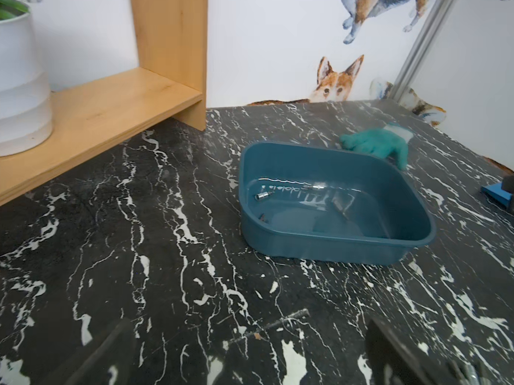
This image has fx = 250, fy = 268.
### how far ahead along the gripper direction is the teal storage box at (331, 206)
0.273 meters

### What lateral correction lines the TCP up with the teal storage box?
right by 0.125 meters

